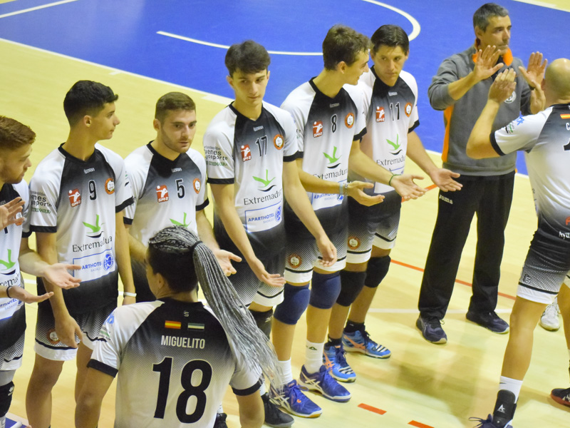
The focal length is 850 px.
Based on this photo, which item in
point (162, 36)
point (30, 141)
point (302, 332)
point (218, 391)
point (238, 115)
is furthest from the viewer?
point (162, 36)

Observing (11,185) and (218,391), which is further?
(11,185)

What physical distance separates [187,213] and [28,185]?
84 cm

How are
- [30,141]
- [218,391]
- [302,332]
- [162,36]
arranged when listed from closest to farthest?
[218,391] → [30,141] → [302,332] → [162,36]

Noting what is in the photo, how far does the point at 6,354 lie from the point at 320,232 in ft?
6.01

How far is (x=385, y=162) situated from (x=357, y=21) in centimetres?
963

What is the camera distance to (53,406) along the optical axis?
5.22 meters

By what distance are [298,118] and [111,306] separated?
5.08 ft

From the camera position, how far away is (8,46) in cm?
1279

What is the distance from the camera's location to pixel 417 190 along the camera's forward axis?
516cm

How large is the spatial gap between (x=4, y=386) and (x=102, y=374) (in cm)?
156

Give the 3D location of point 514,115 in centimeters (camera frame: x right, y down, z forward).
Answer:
(165, -71, 604)

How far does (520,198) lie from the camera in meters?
8.66

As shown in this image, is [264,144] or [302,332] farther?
[302,332]

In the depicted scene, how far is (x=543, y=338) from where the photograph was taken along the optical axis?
251 inches

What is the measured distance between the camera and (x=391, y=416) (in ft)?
17.3

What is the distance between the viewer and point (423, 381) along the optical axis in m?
5.75

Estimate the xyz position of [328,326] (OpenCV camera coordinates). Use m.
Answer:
(0.29, 0.76, 5.73)

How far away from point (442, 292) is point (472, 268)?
1156 millimetres

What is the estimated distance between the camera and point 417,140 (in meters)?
5.88

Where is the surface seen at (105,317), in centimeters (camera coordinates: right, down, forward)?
(-97, 56, 462)

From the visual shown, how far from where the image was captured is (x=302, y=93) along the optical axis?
5.20 m

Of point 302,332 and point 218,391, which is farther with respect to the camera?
point 302,332
